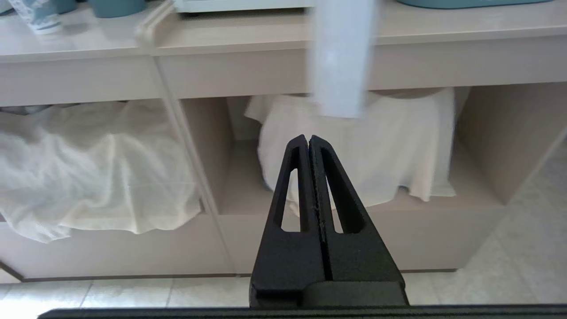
Please report the distance between the lens and the point at <451, 182>.
[1] 243.7 centimeters
[2] 88.3 centimeters
[3] 404.9 centimeters
[4] 146.7 centimeters
[2] 88.3 centimeters
Give me the depth of the point at <75, 260>.
[1] 193.4 centimeters
[2] 53.4 centimeters
[3] 28.0 centimeters
[4] 101.6 centimeters
[4] 101.6 centimeters
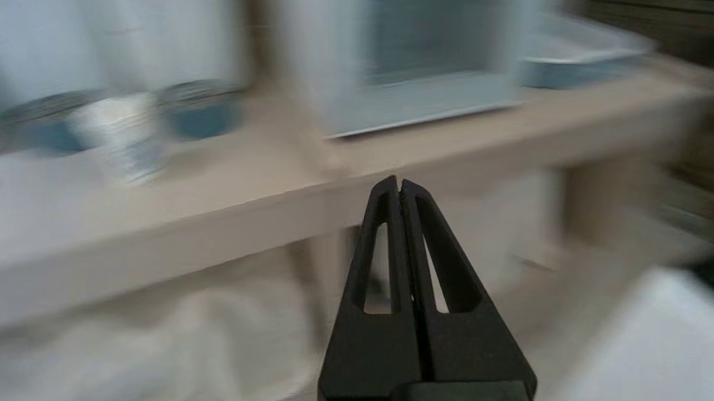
Please report the distance between the lens and the point at <120, 57>.
[1] 19.5 centimeters
[2] 30.0 centimeters
[3] 70.9 centimeters
[4] 46.1 centimeters
[3] 70.9 centimeters
Give me the depth of the point at <0, 353>.
[1] 598.0 centimeters
[2] 142.3 centimeters
[3] 291.8 centimeters
[4] 69.5 centimeters
[4] 69.5 centimeters
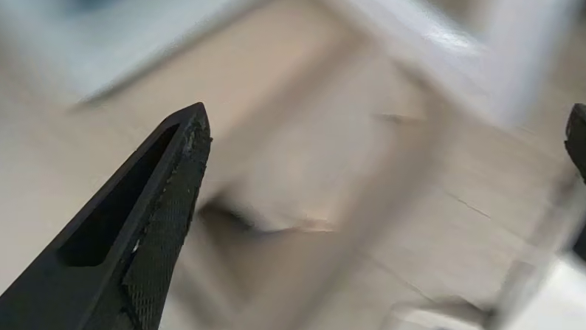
Please report the distance between the lens and the point at <291, 106>.
[1] 32.1 centimeters
[2] 66.1 centimeters
[3] 15.6 centimeters
[4] 7.5 centimeters
[2] 66.1 centimeters
Give me the depth of the point at <417, 151>.
[1] 63.5 centimeters
[2] 129.2 centimeters
[2] 129.2 centimeters
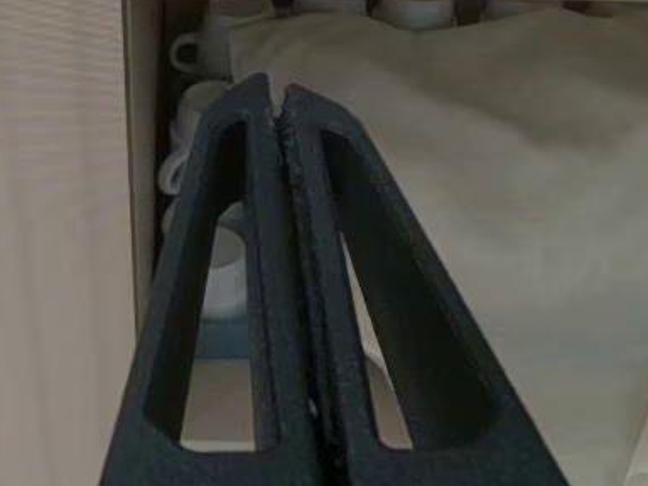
Please report the distance between the lens and the point at <97, 385>.
[1] 51.6 centimeters
[2] 35.0 centimeters
[3] 76.1 centimeters
[4] 112.3 centimeters
[3] 76.1 centimeters
Give me the depth of the point at <556, 191>.
[1] 45.0 centimeters
[2] 84.0 centimeters
[2] 84.0 centimeters
